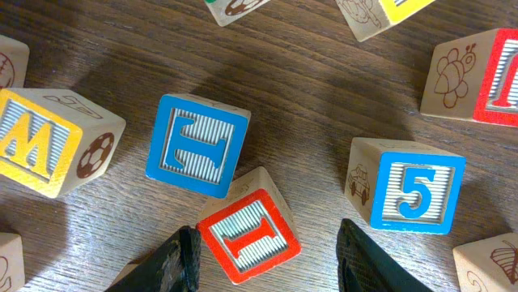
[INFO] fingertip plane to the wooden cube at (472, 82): 20 mm
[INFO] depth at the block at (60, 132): 91 mm
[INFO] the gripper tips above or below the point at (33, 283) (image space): Above
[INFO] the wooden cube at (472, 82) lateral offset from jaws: Right by 74 mm
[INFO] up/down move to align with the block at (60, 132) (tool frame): Up by 36 mm
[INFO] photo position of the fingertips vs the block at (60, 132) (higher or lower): Lower
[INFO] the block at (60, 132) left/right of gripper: Left
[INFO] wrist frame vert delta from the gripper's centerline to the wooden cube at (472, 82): Up by 53 mm
